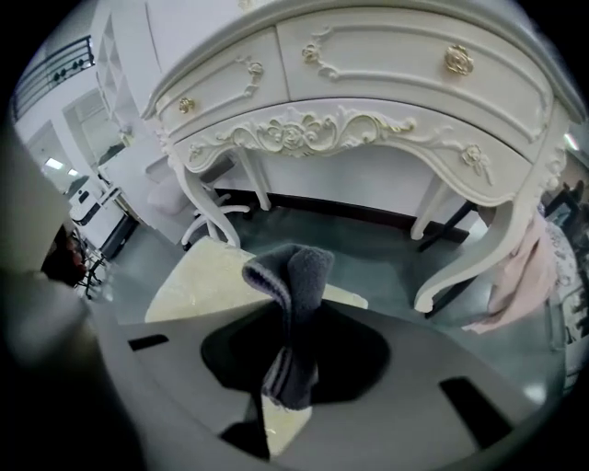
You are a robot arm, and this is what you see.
Let me know the depth of the cloth near [293, 277]. Report lengths in cm. 9.5
Of the two, the spot at pixel [330, 143] and the spot at pixel [329, 201], which one is farther back? spot at pixel [329, 201]
which is nearer, the spot at pixel [234, 155] or the spot at pixel [232, 287] spot at pixel [232, 287]
What's the distance from my viewpoint to the spot at pixel [226, 182]? Report lengths in cm. 100.4
Between the spot at pixel [180, 286] and the spot at pixel [228, 328], which is at greater depth? spot at pixel [180, 286]
How far is the cloth near [293, 277] from the spot at pixel [329, 201]? Report lengths in cm. 74.6
Estimate the distance that separates the spot at pixel [180, 286] and the spot at pixel [232, 287]. Report lengths in cm. 11.2
